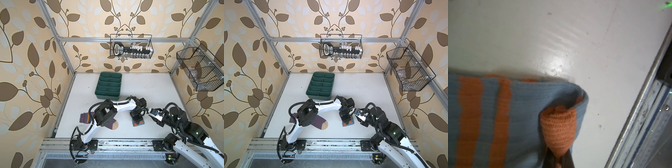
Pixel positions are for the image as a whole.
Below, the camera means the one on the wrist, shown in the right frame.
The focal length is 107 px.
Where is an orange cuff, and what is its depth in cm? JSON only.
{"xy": [558, 128], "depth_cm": 7.1}
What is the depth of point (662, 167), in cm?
30.0
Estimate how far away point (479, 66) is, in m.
0.061
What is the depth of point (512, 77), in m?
0.070
